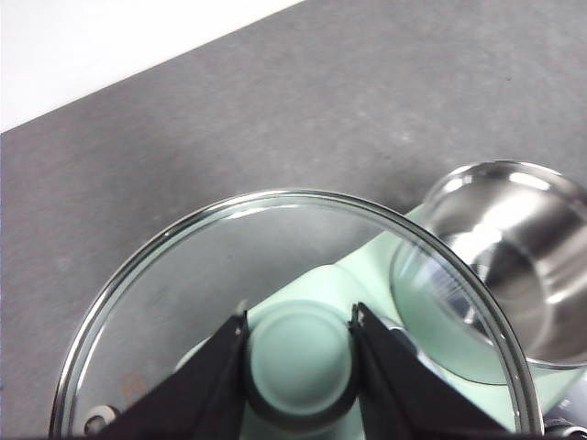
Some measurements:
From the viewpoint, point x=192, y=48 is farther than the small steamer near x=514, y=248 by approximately one hundred ninety-three millimetres.
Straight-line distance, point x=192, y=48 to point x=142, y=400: five hundred seventy-five millimetres.
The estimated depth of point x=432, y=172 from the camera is four hundred ninety-three millimetres.
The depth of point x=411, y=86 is five hundred fifty-seven millimetres.
